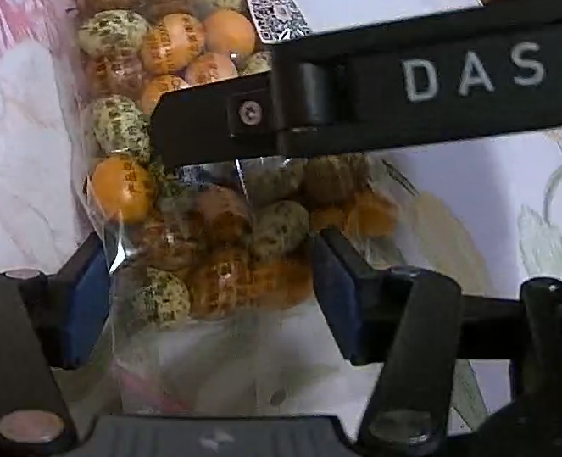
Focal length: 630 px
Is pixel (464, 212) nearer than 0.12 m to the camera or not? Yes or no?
no

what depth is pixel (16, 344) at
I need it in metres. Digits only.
0.080

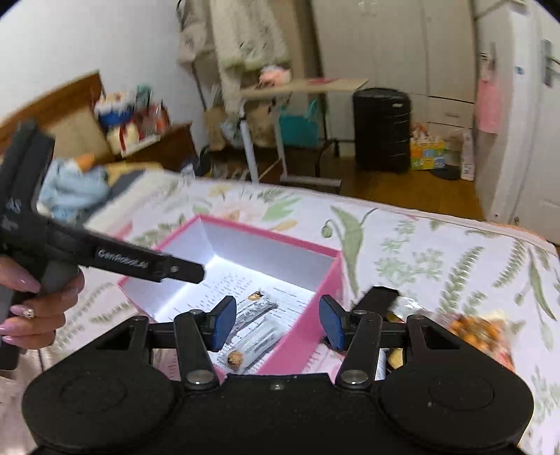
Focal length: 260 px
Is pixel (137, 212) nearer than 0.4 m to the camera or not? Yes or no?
no

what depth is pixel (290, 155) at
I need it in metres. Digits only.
1.650

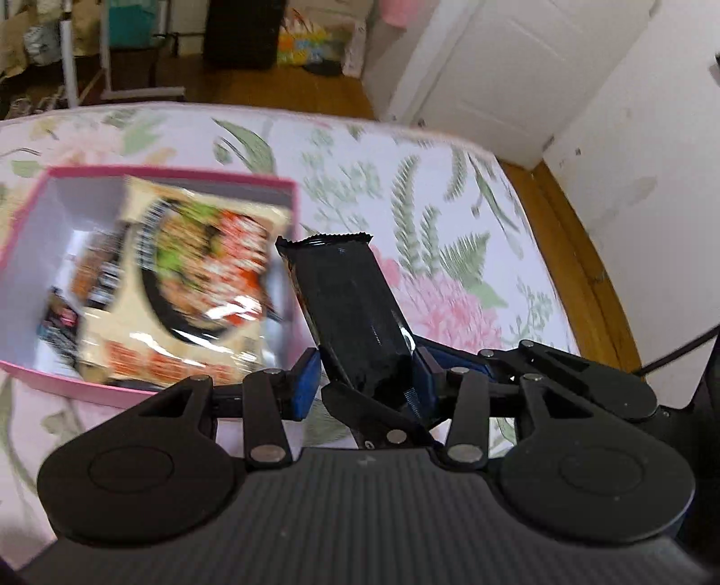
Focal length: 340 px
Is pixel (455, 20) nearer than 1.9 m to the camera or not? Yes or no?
yes

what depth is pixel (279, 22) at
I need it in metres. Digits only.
1.195

